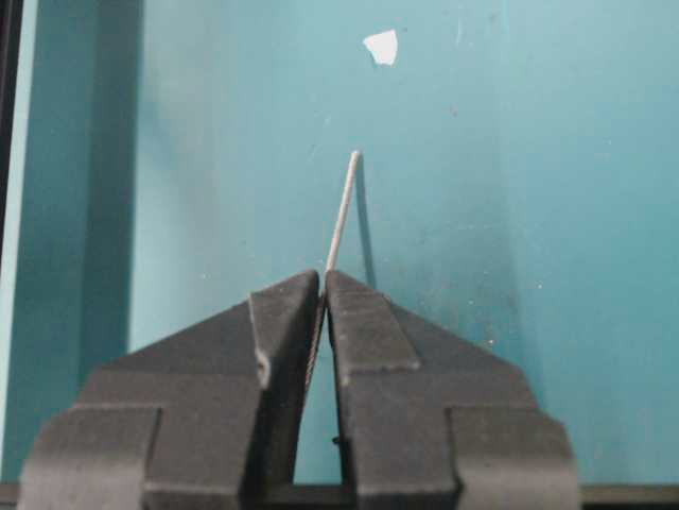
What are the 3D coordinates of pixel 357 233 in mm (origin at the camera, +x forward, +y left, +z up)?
(195, -6, 9)

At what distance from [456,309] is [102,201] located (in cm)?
10.6

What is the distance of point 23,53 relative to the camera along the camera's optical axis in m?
0.207

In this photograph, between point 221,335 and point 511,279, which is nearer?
point 221,335

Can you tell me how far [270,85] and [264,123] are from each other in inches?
0.48

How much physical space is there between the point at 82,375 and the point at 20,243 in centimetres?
4.3

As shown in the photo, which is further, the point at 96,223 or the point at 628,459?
the point at 96,223

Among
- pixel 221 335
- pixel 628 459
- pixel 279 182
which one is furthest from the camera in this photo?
pixel 279 182

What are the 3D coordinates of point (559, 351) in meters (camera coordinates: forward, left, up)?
(0.184, -0.060, -0.023)

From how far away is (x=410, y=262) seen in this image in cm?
19.2

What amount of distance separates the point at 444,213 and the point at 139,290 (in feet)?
0.291

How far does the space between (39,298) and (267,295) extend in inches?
4.01

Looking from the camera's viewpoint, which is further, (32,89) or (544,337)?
(32,89)

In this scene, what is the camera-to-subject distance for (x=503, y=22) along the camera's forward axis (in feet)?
0.670

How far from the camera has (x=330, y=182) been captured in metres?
0.198

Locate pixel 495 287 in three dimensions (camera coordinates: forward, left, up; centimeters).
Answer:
(18.9, -4.4, -0.6)

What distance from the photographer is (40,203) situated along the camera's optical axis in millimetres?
202

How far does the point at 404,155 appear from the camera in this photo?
0.650ft

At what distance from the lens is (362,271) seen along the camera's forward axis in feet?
0.631

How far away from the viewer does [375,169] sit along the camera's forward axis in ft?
0.650

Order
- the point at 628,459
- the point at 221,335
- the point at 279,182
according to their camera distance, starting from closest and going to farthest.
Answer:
the point at 221,335 < the point at 628,459 < the point at 279,182

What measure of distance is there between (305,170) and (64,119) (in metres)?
0.075

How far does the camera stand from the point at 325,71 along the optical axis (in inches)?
8.07
